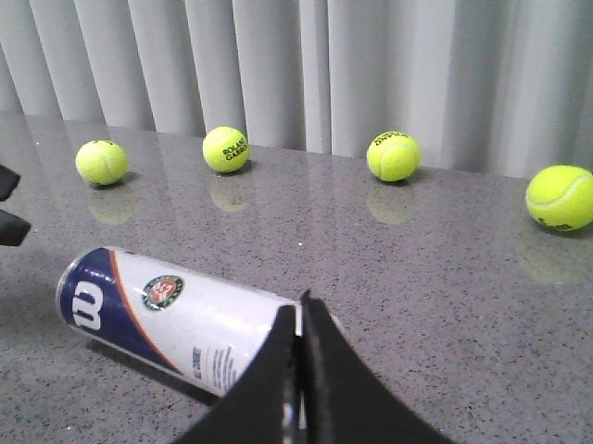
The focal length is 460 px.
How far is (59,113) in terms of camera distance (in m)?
1.065

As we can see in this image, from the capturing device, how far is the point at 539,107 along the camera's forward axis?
569 millimetres

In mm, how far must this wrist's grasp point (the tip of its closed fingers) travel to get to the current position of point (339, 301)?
290

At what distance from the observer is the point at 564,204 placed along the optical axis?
0.451 metres

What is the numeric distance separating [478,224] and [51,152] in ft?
2.418

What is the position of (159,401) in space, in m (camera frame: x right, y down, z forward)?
(-0.092, 0.131, 0.317)

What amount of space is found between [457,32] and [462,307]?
14.14 inches

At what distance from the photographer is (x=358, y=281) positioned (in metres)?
0.423

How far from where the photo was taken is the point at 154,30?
81.6 cm

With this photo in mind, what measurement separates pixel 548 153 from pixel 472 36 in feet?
0.581

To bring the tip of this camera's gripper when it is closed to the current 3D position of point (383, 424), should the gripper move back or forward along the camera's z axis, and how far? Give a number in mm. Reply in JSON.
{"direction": "back", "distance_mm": 52}

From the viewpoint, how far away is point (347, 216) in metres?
0.538

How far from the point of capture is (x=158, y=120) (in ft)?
2.991

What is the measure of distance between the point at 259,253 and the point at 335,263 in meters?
0.082

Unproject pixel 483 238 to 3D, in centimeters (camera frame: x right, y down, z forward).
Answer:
(19.7, 2.8, 47.6)

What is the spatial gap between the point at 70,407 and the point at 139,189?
15.00 inches

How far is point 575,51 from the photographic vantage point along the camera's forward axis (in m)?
0.528

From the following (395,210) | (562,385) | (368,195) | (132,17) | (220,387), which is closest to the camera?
(220,387)

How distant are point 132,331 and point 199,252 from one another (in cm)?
18.4

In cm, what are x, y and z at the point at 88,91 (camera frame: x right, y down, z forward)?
(-44.6, -26.2, 100.1)

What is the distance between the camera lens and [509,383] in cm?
31.0

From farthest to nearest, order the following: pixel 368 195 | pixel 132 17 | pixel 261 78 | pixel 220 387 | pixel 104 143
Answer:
pixel 132 17, pixel 261 78, pixel 104 143, pixel 368 195, pixel 220 387

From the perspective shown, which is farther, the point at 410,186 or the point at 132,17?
the point at 132,17

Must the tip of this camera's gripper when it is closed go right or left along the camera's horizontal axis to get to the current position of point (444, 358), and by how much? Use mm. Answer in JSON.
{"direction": "right", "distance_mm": 106}

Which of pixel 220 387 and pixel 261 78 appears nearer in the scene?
pixel 220 387

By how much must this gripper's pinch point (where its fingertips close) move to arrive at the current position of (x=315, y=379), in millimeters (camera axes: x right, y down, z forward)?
(1, -2, -36)

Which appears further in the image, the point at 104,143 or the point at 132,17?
the point at 132,17
